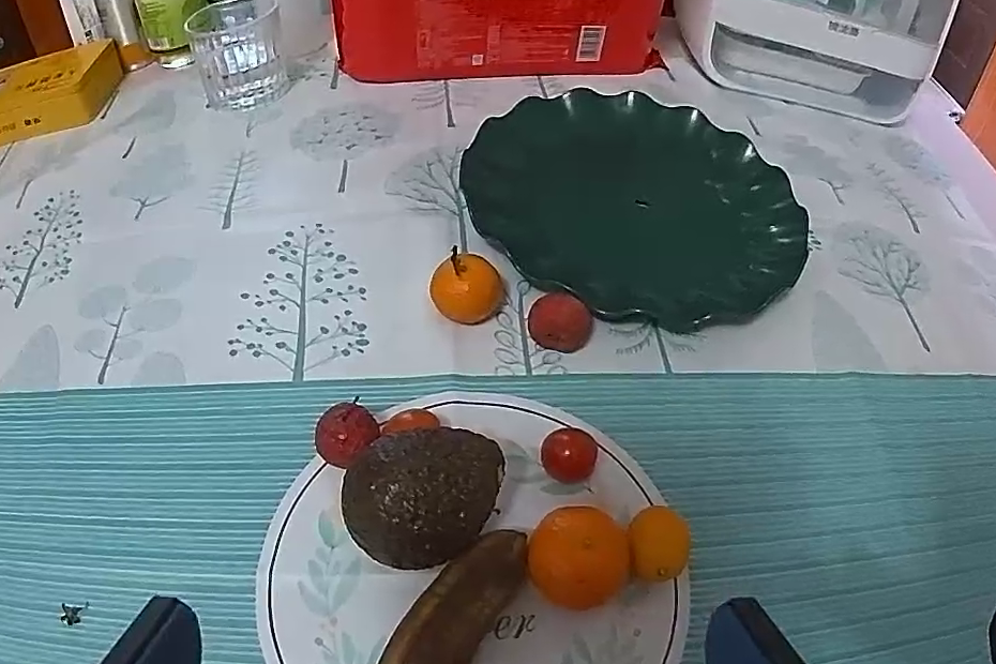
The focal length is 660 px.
Which edge of the photo, left or right, is the small kumquat located at column 661, row 543 farther from? -> left
If the tangerine located at column 465, row 289 were shoved sideways into the small kumquat located at column 661, row 543, which side of the tangerine located at column 465, row 289 would take the hit, left or right, as the camera sees it? -> right
If the yellow tin located at column 36, row 99 were pushed directly toward the centre of the photo, which way would it move in the image, right or left? -> right
